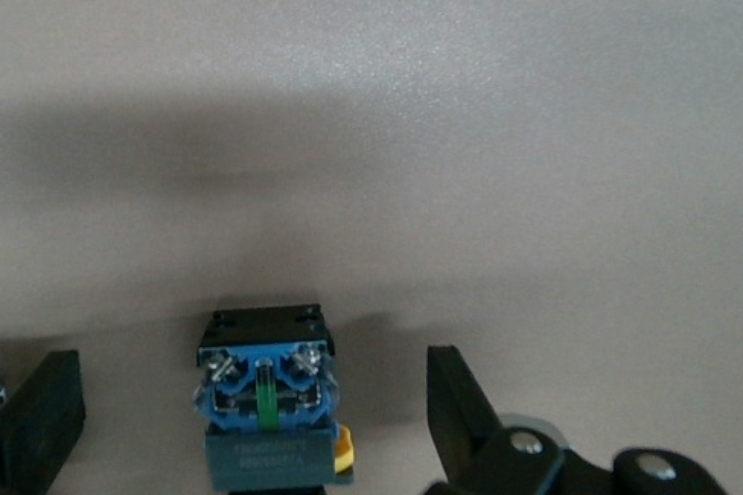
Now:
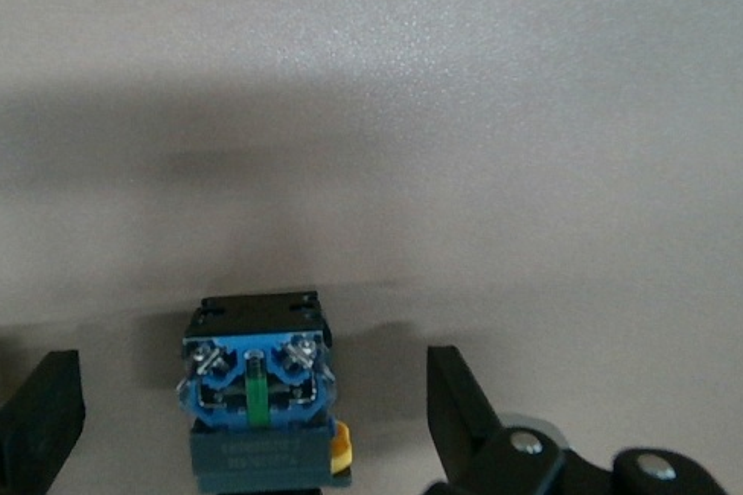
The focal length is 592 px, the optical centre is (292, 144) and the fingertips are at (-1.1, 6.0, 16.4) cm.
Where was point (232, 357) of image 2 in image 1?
[244, 365]
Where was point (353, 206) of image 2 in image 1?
[353, 224]
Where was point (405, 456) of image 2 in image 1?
[403, 447]
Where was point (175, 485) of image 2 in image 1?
[191, 484]
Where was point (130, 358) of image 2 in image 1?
[146, 366]
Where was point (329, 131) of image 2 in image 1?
[330, 156]
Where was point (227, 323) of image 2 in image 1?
[238, 334]
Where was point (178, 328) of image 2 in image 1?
[192, 337]
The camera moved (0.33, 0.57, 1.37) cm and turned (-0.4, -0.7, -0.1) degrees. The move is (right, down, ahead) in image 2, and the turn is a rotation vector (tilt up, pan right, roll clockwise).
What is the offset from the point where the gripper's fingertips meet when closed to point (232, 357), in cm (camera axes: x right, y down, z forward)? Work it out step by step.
Match in image 1: (244, 365)
Lens distortion: small
Corrected for the turn = (244, 365) rotated by (0.4, 0.7, 0.1) degrees = (251, 360)
Parallax in x = 251 − 232 = 19 px
Pixels from centre = 251 − 292 = -41 px
Depth = (focal length × move right − pixels from centre × move ahead) / parallax = (592 × 0.33 − (-41) × 1.37) / 19 = (195.36 − (-56.17)) / 19 = 251.53 / 19 = 13.2 cm
Right of the camera = (x − centre x) × depth / focal length = (232 − 292) × 13.2 / 592 = -1.3 cm
Down from the camera = (y − centre y) × depth / focal length = (357 − 144) × 13.2 / 592 = 4.7 cm
Offset = (right, down, depth) − fingertips = (-1.3, 4.7, 13.2) − (-1.1, 6.0, 16.4) = (-0.2, -1.3, -3.2) cm
If I closed now, would that point be between the fingertips? maybe
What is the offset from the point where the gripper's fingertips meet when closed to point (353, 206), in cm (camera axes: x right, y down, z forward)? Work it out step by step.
Match in image 1: (353, 224)
Lens distortion: small
Corrected for the turn = (353, 224) rotated by (0.4, 0.7, 0.1) degrees = (360, 220)
Parallax in y = 220 − 206 = 14 px
Pixels from centre = 220 − 144 = 76 px
Depth = (focal length × move down − pixels from centre × move ahead) / parallax = (592 × 0.57 − 76 × 1.37) / 14 = (337.44 − 104.12) / 14 = 233.32 / 14 = 16.7 cm
Right of the camera = (x − centre x) × depth / focal length = (353 − 292) × 16.7 / 592 = 1.7 cm
Down from the camera = (y − centre y) × depth / focal length = (206 − 144) × 16.7 / 592 = 1.7 cm
Offset = (right, down, depth) − fingertips = (1.7, 1.7, 16.7) − (-1.1, 6.0, 16.4) = (2.8, -4.3, 0.3) cm
If I closed now, would that point be between the fingertips? no
